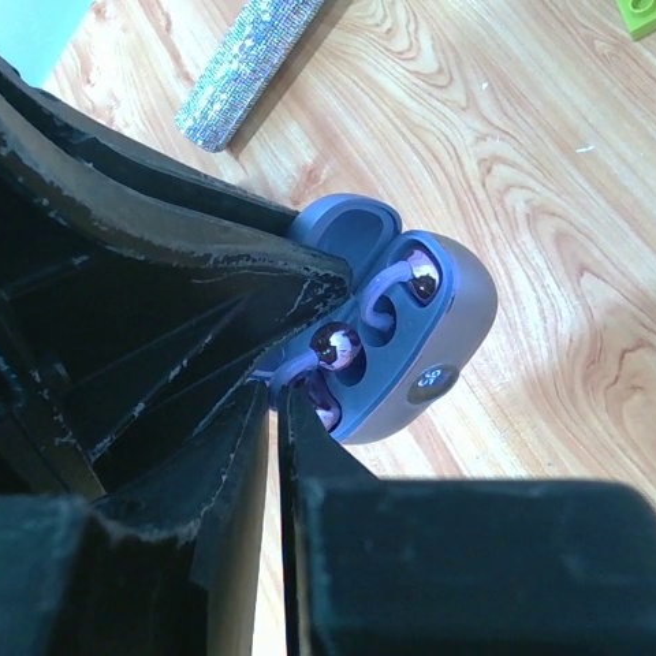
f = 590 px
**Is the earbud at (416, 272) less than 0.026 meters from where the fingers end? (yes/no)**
no

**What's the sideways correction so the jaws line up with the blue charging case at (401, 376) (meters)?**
right 0.031 meters

